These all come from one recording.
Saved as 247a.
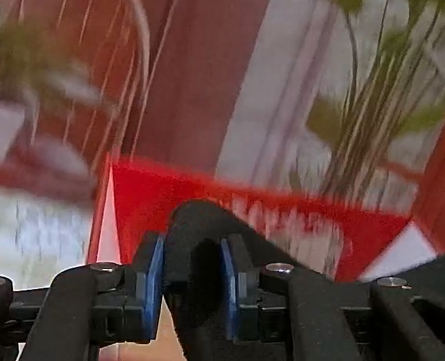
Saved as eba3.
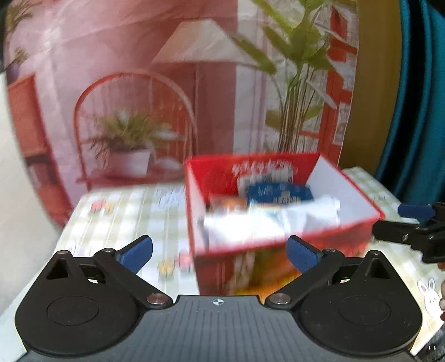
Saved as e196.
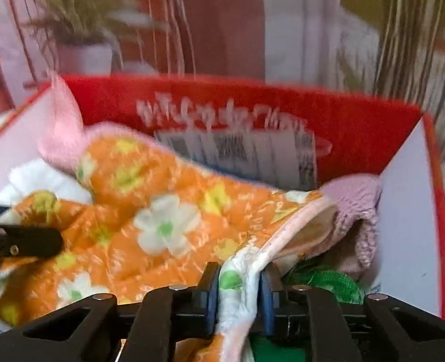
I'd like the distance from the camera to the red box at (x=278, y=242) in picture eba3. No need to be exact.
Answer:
about 234 millimetres
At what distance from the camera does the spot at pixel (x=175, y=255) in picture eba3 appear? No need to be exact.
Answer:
about 370 millimetres
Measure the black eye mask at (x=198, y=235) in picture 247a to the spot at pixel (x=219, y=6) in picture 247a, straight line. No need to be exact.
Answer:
about 485 millimetres
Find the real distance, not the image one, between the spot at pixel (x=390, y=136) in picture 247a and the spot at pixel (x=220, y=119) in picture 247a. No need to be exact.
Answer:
about 230 millimetres
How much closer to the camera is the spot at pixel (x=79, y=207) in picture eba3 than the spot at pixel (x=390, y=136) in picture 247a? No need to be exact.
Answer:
190 millimetres
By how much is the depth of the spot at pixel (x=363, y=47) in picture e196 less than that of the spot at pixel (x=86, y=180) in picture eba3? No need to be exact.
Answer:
317 millimetres
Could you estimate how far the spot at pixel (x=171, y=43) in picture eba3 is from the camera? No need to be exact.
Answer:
about 452 millimetres
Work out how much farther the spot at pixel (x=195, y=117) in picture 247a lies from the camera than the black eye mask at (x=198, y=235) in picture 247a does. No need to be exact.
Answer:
about 495 millimetres
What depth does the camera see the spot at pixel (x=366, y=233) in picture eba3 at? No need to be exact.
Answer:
about 272 millimetres
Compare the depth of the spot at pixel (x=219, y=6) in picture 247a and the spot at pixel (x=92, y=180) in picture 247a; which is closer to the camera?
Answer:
the spot at pixel (x=219, y=6) in picture 247a
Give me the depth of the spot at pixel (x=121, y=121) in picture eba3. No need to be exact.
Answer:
about 570 millimetres
